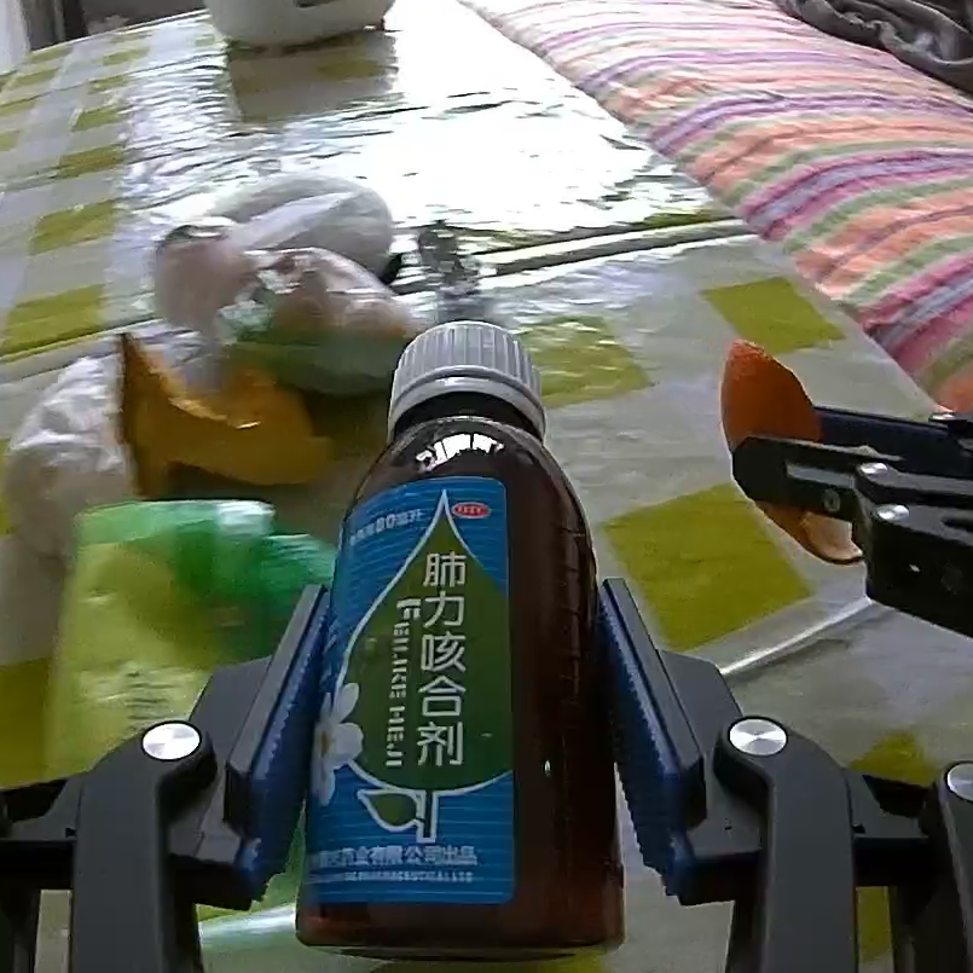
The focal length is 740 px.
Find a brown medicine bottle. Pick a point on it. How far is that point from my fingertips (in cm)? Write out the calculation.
Where the fingertips would meet: pixel (462, 604), depth ≈ 13.1 cm
Brown medicine bottle: pixel (461, 826), depth ≈ 7.4 cm
Ahead = object depth - fingertip depth = 7.4 - 13.1 = -5.7 cm
Right of the fingertips ≈ 0.0 cm
Down from the fingertips ≈ 1.2 cm
Distance = sqrt(ahead^2 + right^2 + down^2) = sqrt((-5.7)^2 + 0.0^2 + 1.2^2) = 5.8 cm
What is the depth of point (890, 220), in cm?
41.6
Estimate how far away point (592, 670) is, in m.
0.097
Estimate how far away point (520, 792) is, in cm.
7.8
